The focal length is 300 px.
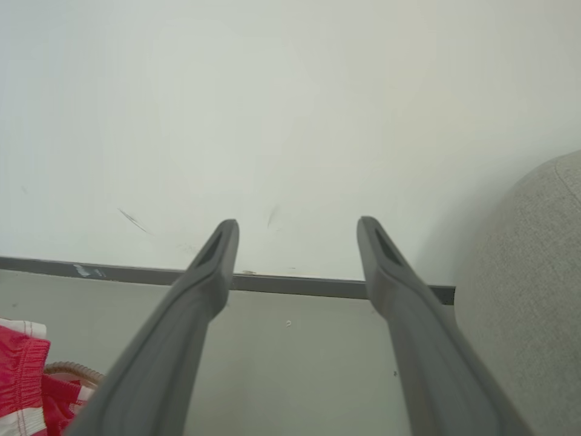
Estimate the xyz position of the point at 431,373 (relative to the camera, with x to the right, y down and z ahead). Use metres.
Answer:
(0.029, 0.032, 0.063)

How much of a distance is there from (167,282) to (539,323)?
570 millimetres

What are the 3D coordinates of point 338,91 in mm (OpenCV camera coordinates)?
(49, -133, 313)

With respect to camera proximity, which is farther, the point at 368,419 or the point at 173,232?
the point at 173,232

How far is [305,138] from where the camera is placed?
0.35 meters

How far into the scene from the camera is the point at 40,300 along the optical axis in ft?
1.97

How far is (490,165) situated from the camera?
0.34 meters

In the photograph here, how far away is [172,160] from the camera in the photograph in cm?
40.7

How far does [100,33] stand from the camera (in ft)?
1.02

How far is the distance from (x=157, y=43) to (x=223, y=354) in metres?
0.44

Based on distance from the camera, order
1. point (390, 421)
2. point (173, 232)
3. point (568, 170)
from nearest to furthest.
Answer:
point (568, 170)
point (390, 421)
point (173, 232)

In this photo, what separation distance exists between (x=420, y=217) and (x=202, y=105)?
0.31 meters

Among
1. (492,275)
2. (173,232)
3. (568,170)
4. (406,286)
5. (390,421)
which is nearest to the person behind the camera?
(406,286)

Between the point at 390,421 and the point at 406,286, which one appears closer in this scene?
the point at 406,286

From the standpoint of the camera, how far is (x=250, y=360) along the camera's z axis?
46.8 centimetres

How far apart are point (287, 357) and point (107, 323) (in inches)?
13.65

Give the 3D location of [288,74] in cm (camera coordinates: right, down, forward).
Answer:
(-0.2, -14.9, 31.0)

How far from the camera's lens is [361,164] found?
1.193ft

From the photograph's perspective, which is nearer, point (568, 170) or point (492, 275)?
point (568, 170)

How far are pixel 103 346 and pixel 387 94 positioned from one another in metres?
0.58

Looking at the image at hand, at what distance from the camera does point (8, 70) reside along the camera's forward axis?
1.166 ft

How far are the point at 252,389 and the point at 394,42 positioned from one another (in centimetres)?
46.8

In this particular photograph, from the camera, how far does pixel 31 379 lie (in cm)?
23.4
